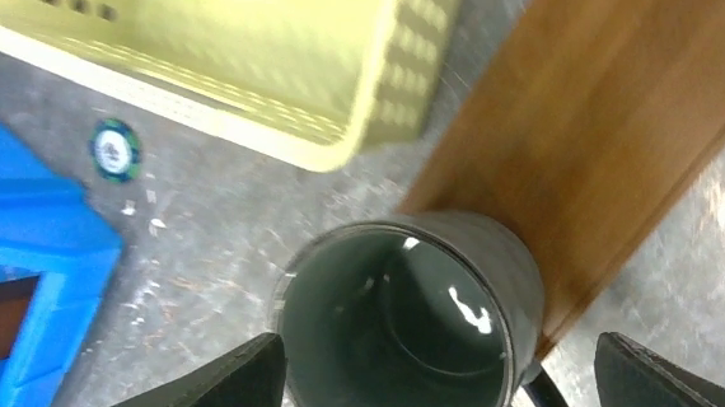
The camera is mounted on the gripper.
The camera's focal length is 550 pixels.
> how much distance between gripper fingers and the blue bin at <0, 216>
approximately 0.294 m
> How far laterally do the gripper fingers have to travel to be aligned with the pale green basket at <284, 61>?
0.086 m to the left
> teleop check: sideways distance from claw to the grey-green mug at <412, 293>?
0.014 m to the left
